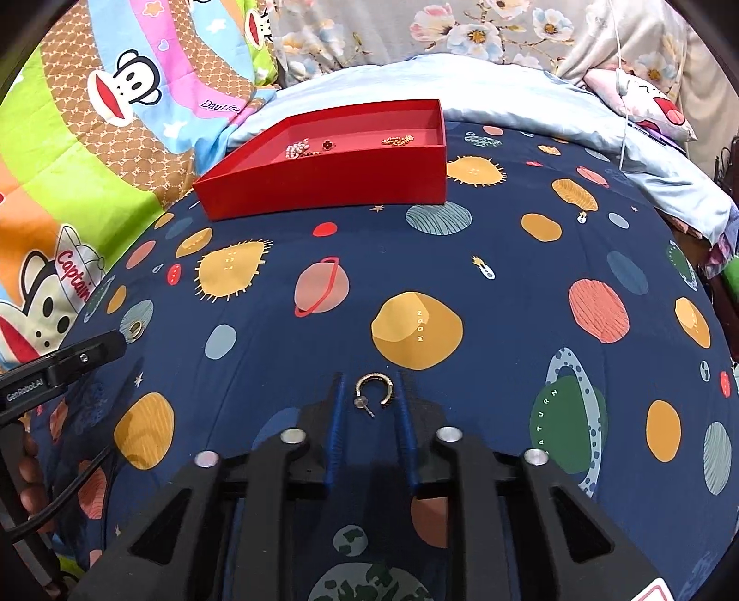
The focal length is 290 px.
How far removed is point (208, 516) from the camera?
0.146ft

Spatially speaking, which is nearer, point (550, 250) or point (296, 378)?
point (296, 378)

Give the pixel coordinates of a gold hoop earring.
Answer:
[374, 391]

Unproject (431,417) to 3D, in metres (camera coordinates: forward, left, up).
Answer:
(0.091, -0.020, -0.036)

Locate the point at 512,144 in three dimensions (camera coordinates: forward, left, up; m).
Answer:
(0.300, -0.189, 0.222)

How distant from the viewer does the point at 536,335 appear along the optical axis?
0.13m

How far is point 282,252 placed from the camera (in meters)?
0.20

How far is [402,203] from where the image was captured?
0.709ft

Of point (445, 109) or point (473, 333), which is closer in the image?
point (473, 333)

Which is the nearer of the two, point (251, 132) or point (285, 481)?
point (285, 481)

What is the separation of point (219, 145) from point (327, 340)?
0.51 m

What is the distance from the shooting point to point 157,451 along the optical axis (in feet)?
0.38

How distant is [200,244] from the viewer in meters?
0.24

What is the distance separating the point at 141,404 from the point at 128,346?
0.07 meters

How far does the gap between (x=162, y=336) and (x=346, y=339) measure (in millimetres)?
142

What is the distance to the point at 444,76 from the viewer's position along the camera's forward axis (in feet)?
2.07

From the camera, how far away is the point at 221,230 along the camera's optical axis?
245 mm

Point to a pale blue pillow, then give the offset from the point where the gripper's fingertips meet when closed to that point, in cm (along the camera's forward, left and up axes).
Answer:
[462, 79], offset (46.4, -26.2, 70.6)

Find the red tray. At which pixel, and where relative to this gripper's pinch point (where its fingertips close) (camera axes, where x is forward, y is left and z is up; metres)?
(323, 185), offset (0.084, 0.040, 0.138)

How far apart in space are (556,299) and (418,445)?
12.3 centimetres
